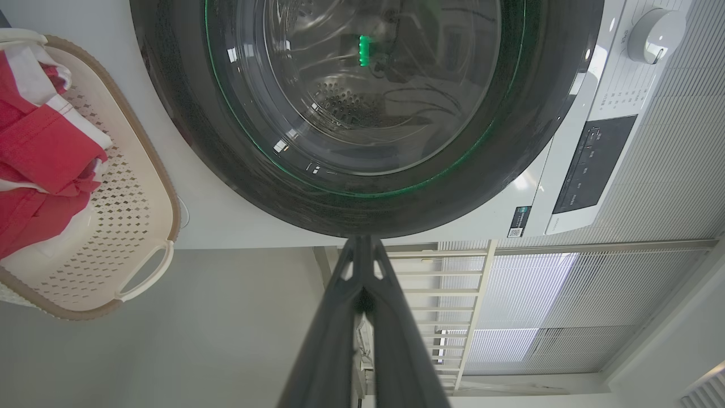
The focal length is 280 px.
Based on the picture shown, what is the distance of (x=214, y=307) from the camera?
2.600ft

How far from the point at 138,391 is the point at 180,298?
19.9 centimetres

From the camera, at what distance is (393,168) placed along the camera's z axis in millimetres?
439

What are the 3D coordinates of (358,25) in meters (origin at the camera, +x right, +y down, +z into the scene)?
(-0.005, -0.250, 0.355)

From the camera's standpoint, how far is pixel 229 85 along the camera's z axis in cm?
36.6

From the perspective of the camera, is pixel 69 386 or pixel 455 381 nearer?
pixel 69 386

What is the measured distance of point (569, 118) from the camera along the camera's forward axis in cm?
36.1

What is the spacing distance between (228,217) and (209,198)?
0.044 meters

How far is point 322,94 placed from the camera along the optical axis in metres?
0.413

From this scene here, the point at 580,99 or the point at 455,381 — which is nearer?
the point at 580,99

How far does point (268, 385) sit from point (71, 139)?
1.170m

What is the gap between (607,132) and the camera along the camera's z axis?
37.6 cm

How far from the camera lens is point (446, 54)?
0.357 meters

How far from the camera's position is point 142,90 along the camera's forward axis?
38.9cm

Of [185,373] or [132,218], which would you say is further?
[185,373]

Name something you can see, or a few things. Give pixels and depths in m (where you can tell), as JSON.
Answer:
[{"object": "clothes", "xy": [39, 159]}, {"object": "basket", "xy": [136, 227], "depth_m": 0.466}, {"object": "door", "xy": [363, 114], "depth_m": 0.427}]

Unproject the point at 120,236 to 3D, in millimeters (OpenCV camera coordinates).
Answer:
(-420, 37, 459)

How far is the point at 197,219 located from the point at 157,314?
0.909ft
